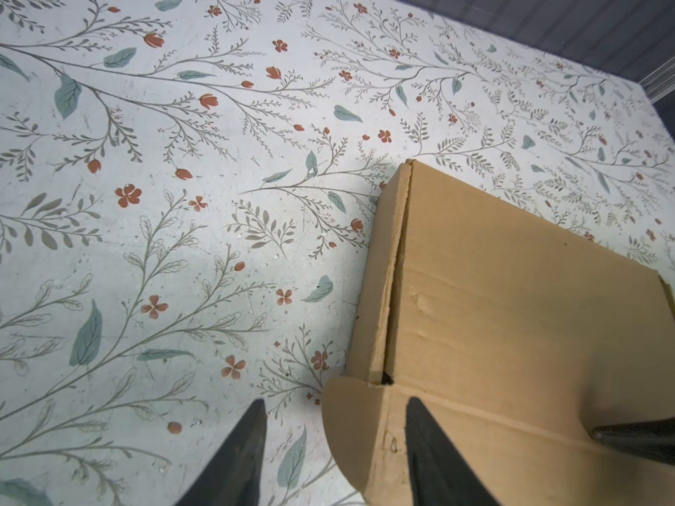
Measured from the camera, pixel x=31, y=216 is 0.179 m away.
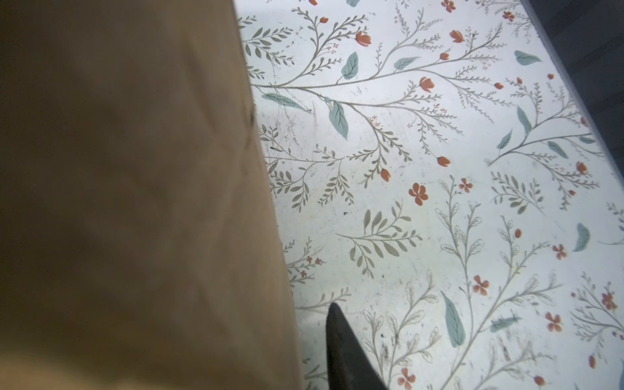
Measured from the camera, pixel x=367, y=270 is 0.162 m away.
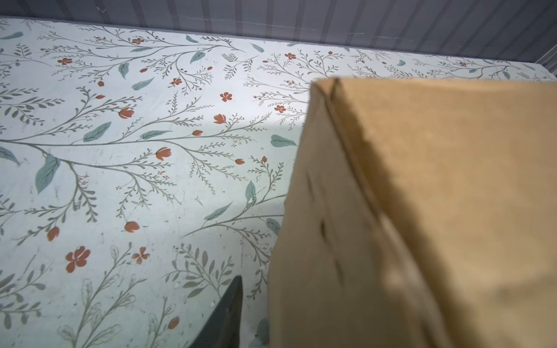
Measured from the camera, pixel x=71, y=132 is 0.205 m away.
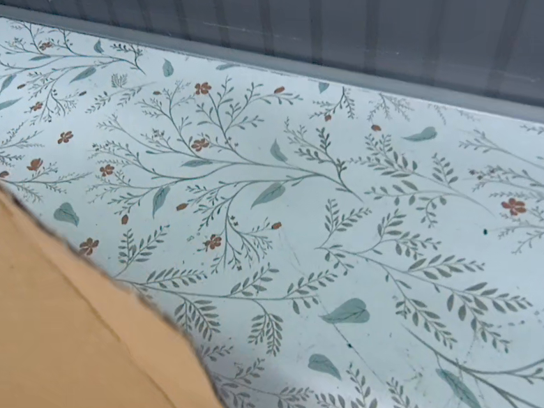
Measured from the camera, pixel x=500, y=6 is 0.400 m away.
